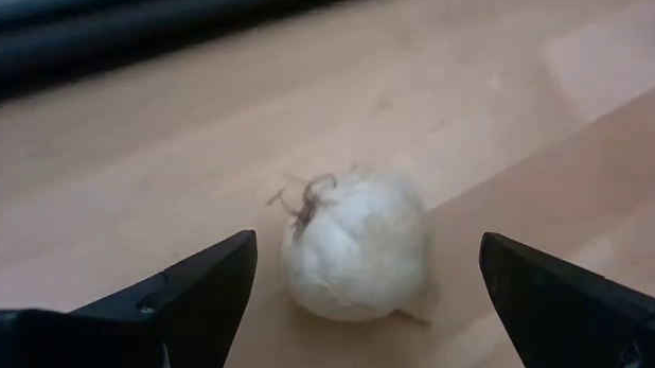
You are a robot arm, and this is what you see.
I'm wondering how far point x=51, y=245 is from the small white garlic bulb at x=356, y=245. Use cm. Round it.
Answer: 10 centimeters
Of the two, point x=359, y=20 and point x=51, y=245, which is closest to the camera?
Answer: point x=51, y=245
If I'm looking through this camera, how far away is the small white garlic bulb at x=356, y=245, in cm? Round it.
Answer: 9 centimeters
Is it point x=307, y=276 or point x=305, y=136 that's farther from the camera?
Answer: point x=305, y=136
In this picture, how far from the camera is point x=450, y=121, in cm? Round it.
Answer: 15 centimeters
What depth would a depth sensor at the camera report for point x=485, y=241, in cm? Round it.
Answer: 10 centimeters
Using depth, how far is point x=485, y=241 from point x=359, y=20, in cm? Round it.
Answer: 11 centimeters
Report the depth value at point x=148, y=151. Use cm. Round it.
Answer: 12 centimeters
